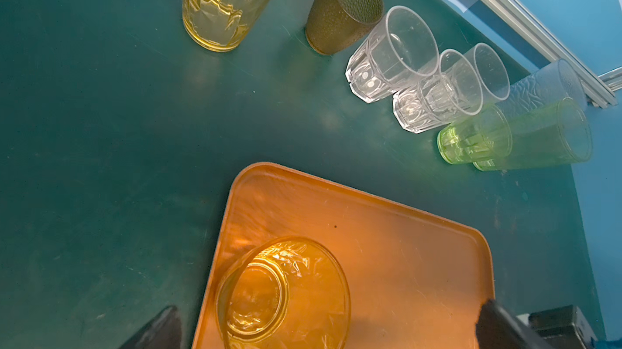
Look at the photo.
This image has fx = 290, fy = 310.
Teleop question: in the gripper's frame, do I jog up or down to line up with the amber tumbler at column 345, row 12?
Up.

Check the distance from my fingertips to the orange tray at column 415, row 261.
28.9 centimeters.

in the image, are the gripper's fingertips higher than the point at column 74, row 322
Yes.

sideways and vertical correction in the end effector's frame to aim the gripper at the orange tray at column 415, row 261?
Right: 10.7 centimeters, down: 18.4 centimeters.

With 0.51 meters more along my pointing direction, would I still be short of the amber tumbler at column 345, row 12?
No.

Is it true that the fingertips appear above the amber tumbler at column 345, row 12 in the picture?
No.

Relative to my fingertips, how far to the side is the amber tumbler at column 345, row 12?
Right: 2.1 centimeters.

